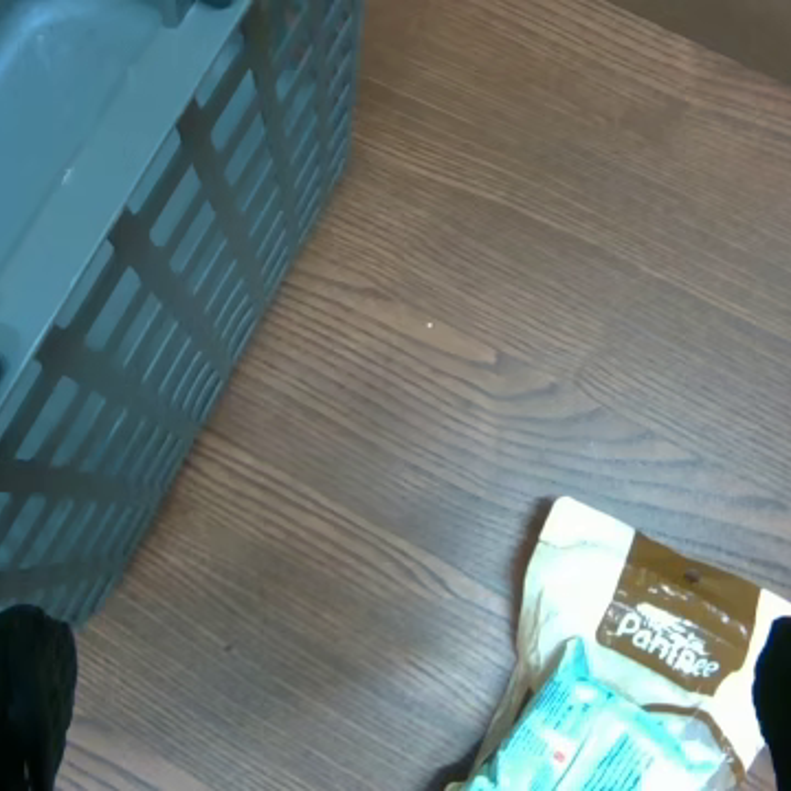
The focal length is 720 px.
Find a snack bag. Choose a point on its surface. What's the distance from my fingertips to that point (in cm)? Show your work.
Where the fingertips would meet: pixel (399, 649), depth ~ 9.5 cm
Snack bag: pixel (627, 715), depth ~ 32.4 cm
Ahead = object depth - fingertip depth = 32.4 - 9.5 = 22.9 cm
Right of the fingertips ~ 10.2 cm
Down from the fingertips ~ 11.1 cm
Distance = sqrt(ahead**2 + right**2 + down**2) = sqrt(22.9**2 + 10.2**2 + 11.1**2) = 27.4 cm
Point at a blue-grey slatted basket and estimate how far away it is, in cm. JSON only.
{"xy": [20, 176], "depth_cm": 42.0}
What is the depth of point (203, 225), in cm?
23.5
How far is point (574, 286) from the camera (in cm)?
43.3
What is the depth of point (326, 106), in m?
0.30
